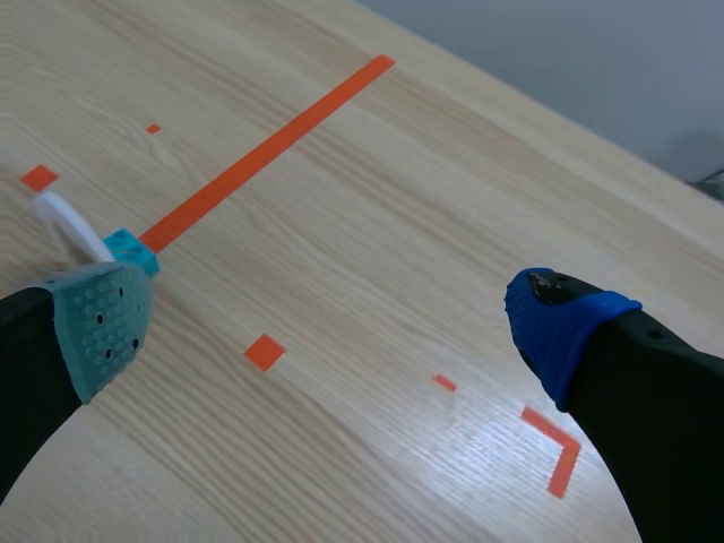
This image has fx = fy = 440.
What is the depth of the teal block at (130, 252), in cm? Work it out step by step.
Physical span ≈ 3.9 cm
Endpoints: (110, 234), (155, 274)
Apparent span = √((155 - 110)² + (274 - 234)²) = 60 px
Distance from the camera = focal length × physical span / apparent span = 440 × 3.9 / 60 = 28.6 cm
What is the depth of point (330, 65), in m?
0.442
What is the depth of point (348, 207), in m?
0.355
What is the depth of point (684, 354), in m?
0.066
